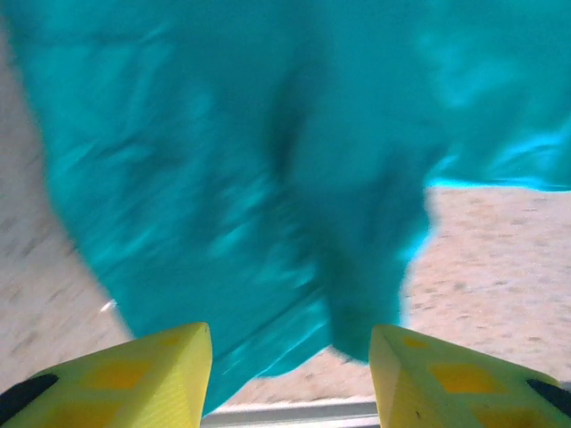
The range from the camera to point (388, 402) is 7.8 centimetres.
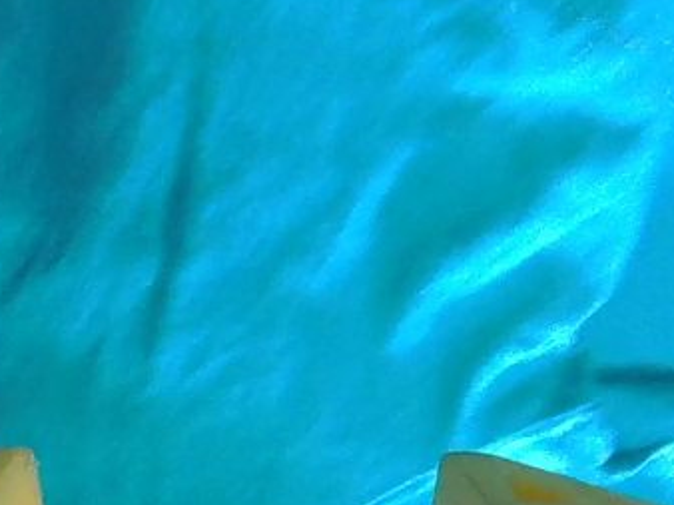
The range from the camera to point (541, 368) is 19.0 centimetres.
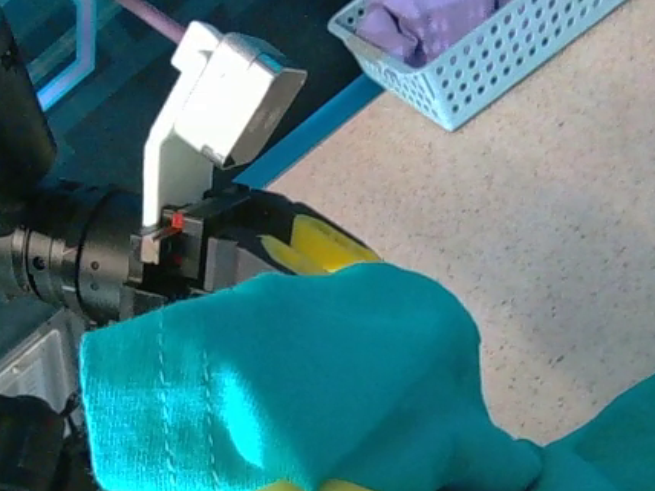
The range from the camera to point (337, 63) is 75.2 centimetres.
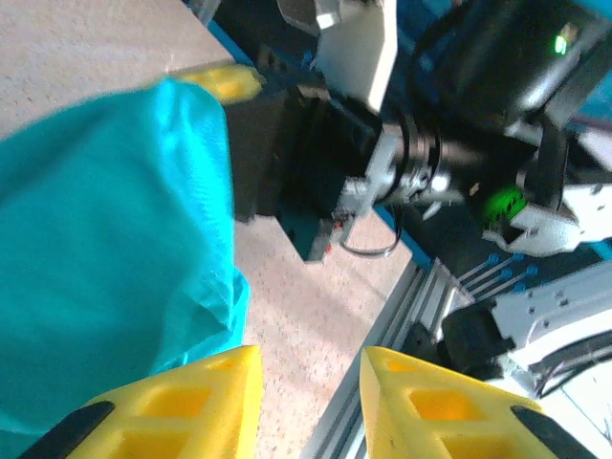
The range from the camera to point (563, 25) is 15.2 centimetres.
